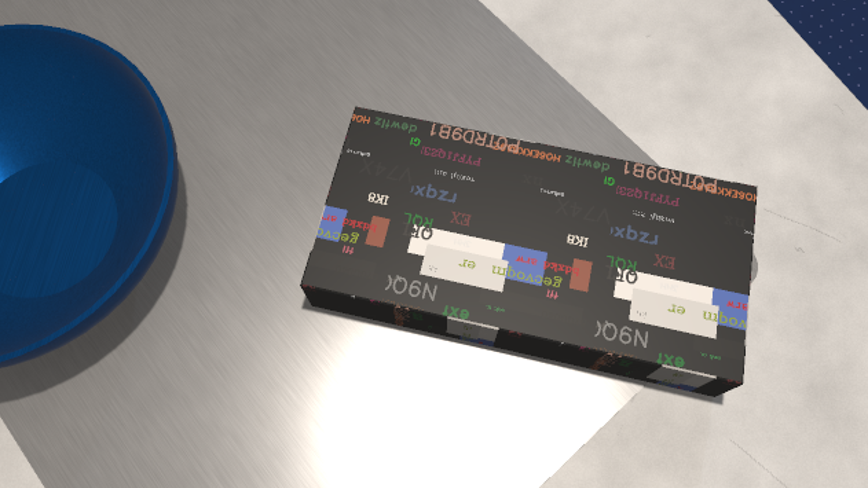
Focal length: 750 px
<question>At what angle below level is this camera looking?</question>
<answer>70°.</answer>
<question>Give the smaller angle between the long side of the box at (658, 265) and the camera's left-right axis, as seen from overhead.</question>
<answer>13°.</answer>
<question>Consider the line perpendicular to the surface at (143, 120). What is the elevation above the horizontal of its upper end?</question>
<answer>36°.</answer>
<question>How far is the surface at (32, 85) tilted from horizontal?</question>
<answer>50°.</answer>
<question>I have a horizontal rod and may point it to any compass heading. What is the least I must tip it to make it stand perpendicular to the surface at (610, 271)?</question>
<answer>90°.</answer>
